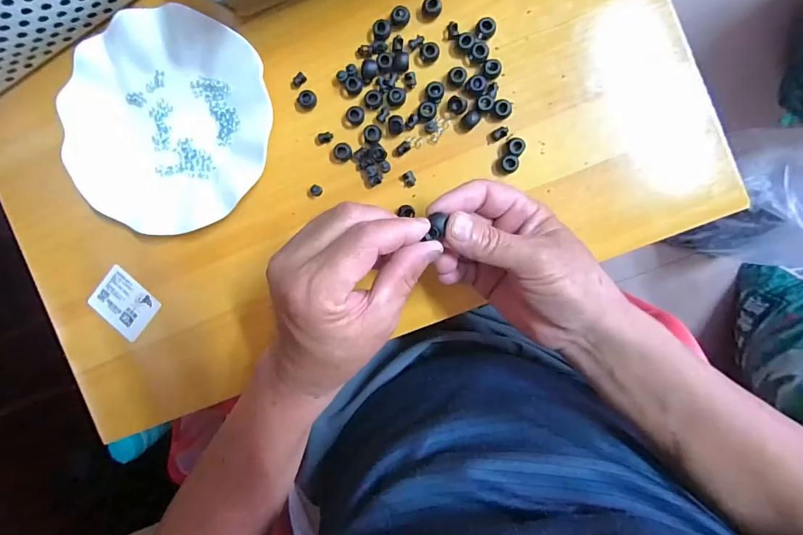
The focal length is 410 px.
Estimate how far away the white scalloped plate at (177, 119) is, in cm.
35.8
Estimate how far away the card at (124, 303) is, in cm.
39.0
